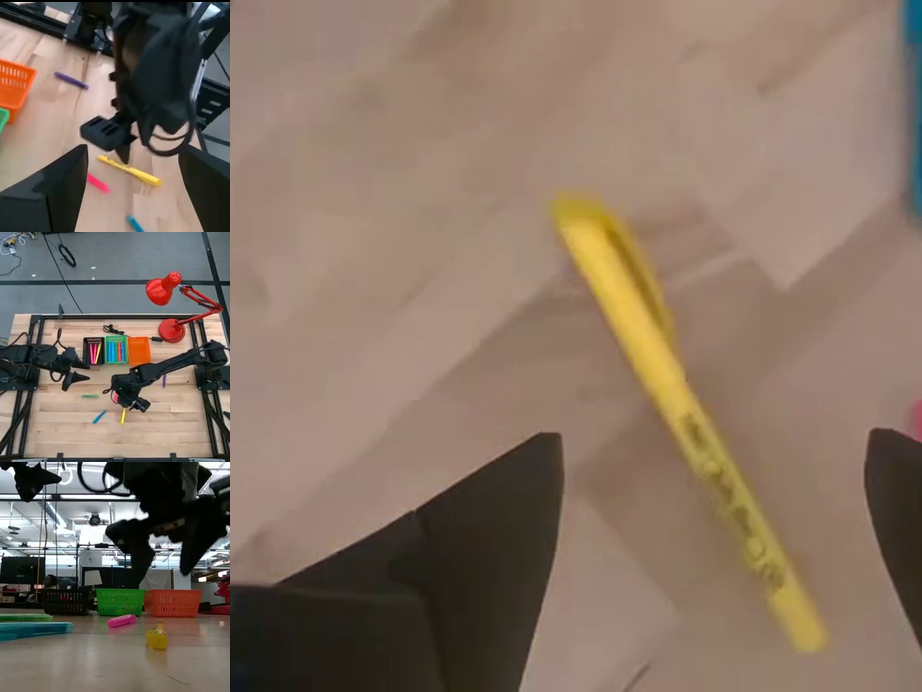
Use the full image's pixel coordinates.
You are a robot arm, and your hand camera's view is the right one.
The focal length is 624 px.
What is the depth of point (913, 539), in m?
0.089
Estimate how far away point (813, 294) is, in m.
0.171
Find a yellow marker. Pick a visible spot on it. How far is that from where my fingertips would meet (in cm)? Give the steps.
Where the fingertips would meet: pixel (719, 455), depth ≈ 10.9 cm
Yellow marker: pixel (680, 431), depth ≈ 16.4 cm
Ahead = object depth − fingertip depth = 16.4 − 10.9 = 5.5 cm
Right of the fingertips ≈ -0.5 cm
Down from the fingertips ≈ 0.3 cm
Straight-line distance = √(ahead² + right² + down²) = √(5.5² + (-0.5)² + 0.3²) = 5.5 cm
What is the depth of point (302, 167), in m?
0.189
